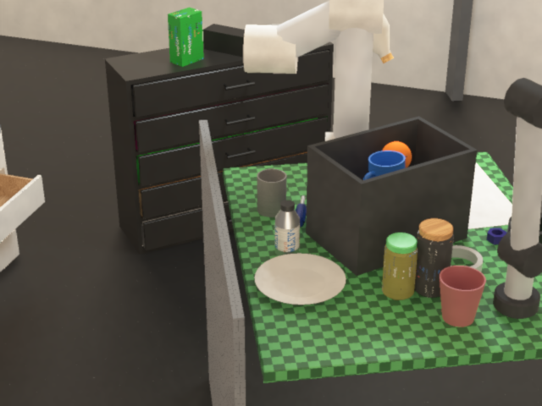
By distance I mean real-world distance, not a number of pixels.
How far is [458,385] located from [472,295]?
1.019 metres

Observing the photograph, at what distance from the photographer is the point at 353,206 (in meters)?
2.009

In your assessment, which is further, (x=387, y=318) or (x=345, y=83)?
(x=345, y=83)

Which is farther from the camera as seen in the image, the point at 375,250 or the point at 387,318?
the point at 375,250

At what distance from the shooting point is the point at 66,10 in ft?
16.840

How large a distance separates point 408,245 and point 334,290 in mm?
183

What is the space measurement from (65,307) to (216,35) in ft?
3.352

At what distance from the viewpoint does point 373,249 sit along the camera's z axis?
206.1 cm

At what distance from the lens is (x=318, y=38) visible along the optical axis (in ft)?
7.272

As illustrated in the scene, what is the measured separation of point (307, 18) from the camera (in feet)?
7.260

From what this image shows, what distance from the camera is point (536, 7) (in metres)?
4.342

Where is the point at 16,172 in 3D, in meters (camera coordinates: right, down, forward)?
(-1.021, -0.124, 3.953)

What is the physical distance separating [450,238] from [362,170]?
33.7 centimetres

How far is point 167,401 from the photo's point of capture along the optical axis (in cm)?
275.5

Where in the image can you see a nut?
(495, 235)

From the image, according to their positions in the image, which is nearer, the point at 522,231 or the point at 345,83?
the point at 522,231

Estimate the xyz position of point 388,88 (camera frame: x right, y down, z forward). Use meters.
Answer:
(0.560, -0.547, 4.701)

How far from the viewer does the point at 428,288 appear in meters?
1.984

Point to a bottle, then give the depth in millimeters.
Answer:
(287, 229), 2098 millimeters
